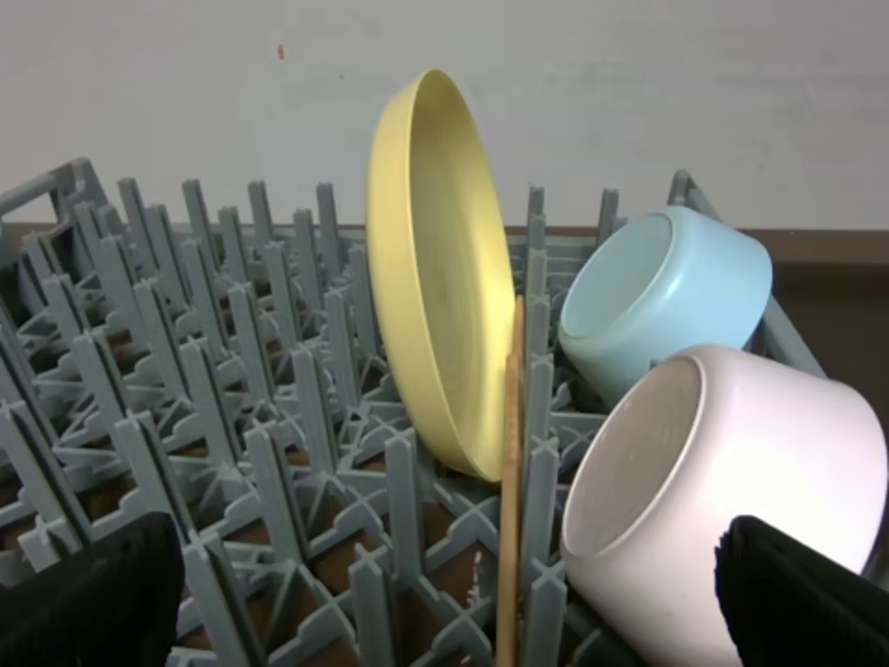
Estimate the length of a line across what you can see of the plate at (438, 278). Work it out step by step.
True span ≈ 15.1 cm
Opposite edges: (407, 88), (478, 476)
Apparent span = √((478 − 407)² + (476 − 88)²) = 394 px
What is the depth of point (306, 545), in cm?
27.3
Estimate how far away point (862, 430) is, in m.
0.17
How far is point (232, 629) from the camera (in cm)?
20.8
